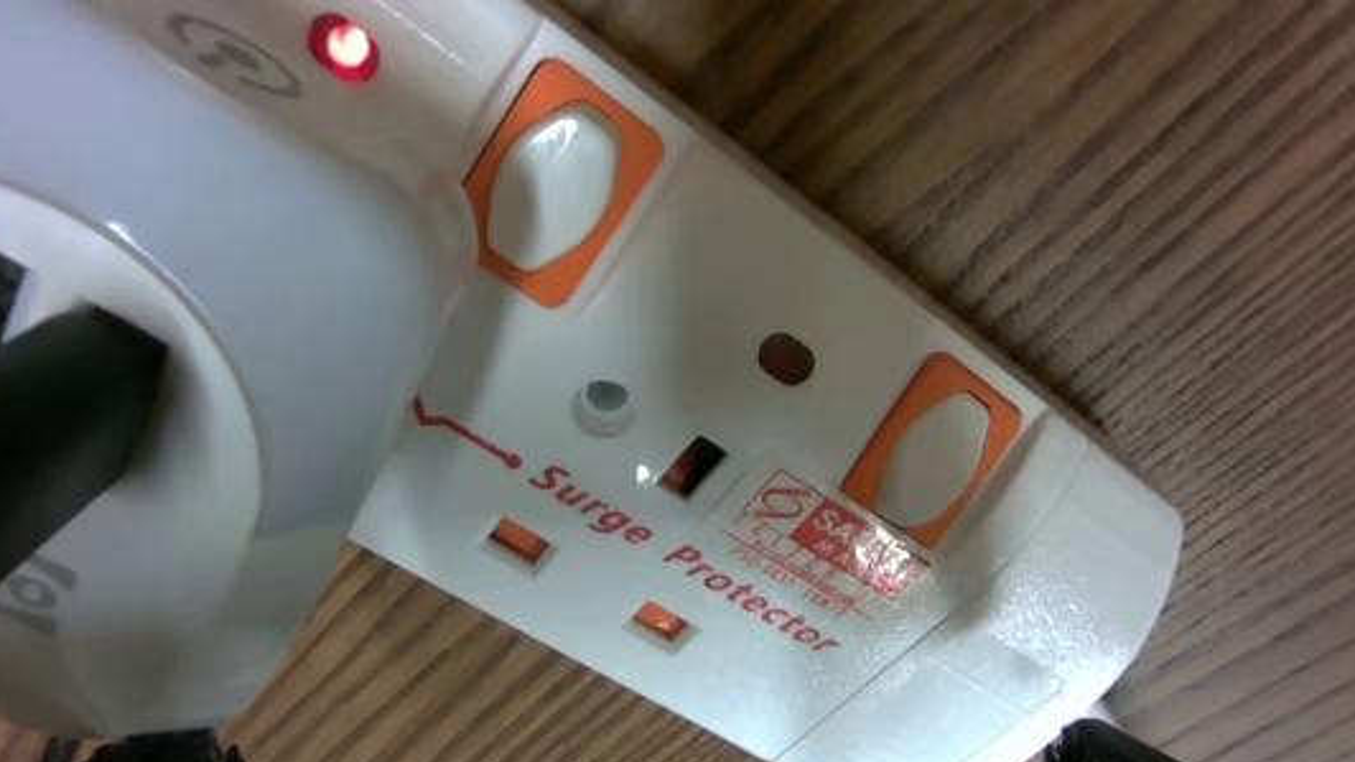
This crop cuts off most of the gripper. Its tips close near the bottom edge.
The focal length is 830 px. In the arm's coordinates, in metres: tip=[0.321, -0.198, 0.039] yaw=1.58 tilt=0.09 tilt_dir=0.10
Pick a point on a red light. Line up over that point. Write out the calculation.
Red light: at (342, 42)
Where the gripper would land: (653, 643)
Error right in the picture: about -0.029 m
Error up in the picture: about 0.073 m
Picture right, in the arm's axes = (cos(yaw), sin(yaw)) = (cos(1.58), sin(1.58)) = (-0.009, 1.000)
Picture up, in the arm's axes = (-sin(yaw), cos(yaw)) = (-1.000, -0.009)
Move = error right * picture right + error up * picture up = -0.029 * (-0.009, 1.000) + 0.073 * (-1.000, -0.009) = (-0.073, -0.030) m
New position = tip + move = (0.321, -0.198) + (-0.073, -0.030) = (0.248, -0.228) m
Length of the move = sqrt((-0.073)^2 + (-0.030)^2) = 0.079 m
Already lined up (within 0.02 m)? 0.079 >= 0.02, so no
